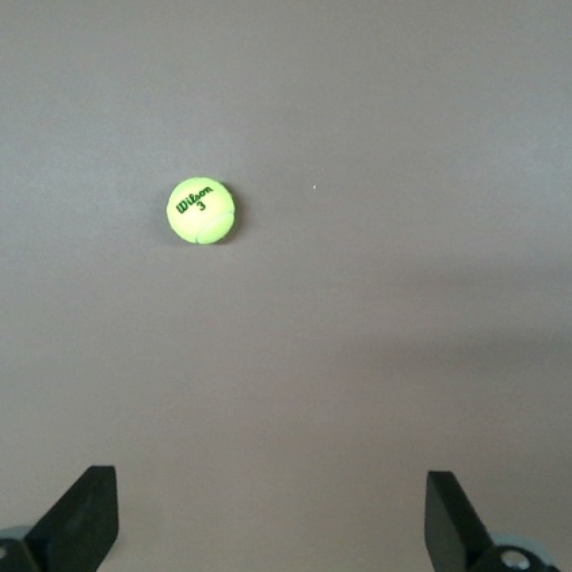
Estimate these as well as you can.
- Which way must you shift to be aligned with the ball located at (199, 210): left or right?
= left
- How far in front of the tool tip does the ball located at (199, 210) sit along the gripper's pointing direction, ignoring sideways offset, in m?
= 0.365
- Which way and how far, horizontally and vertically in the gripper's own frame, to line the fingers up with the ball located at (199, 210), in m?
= left by 0.094, up by 0.120
